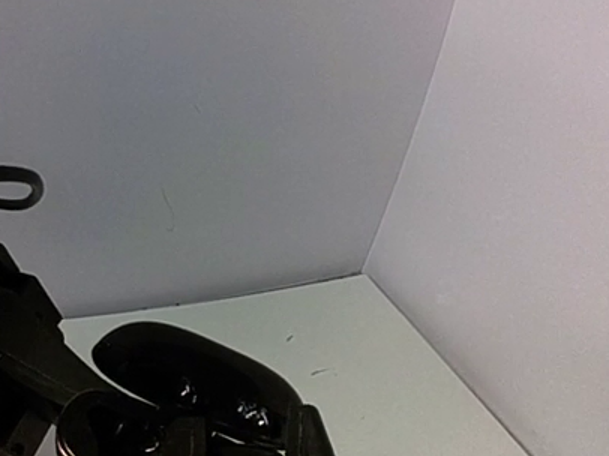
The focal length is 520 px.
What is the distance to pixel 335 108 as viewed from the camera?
63.7 cm

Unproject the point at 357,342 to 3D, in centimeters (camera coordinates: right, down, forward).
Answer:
(7.4, 15.6, 69.2)

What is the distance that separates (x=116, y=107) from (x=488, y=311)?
20.59 inches

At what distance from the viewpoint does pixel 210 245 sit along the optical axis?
0.655 m

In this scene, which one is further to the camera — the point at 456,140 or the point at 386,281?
the point at 386,281

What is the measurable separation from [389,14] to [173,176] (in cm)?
33.1

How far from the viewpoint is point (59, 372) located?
0.429 feet

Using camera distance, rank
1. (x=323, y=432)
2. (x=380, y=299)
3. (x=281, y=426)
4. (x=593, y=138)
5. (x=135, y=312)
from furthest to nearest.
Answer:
(x=380, y=299) > (x=135, y=312) > (x=593, y=138) > (x=281, y=426) > (x=323, y=432)

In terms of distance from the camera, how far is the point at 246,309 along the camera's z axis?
0.691 metres

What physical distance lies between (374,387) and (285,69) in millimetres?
399

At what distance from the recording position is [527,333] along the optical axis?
0.608 meters

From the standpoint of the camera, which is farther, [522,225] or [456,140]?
[456,140]

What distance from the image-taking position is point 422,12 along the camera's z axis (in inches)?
24.62

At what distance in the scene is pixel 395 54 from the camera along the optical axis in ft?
2.099

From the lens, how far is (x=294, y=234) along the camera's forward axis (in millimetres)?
726

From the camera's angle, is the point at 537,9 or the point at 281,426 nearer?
the point at 281,426

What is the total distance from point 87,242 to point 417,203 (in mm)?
460

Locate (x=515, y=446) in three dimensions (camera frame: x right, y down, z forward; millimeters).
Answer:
(275, 281, 591)

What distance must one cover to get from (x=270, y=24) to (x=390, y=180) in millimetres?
334

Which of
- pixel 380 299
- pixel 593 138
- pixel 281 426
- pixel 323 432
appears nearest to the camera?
pixel 323 432

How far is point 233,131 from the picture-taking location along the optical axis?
575mm

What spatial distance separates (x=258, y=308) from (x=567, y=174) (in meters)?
0.429

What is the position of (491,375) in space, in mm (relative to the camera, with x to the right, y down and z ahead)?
(257, 203, 659)
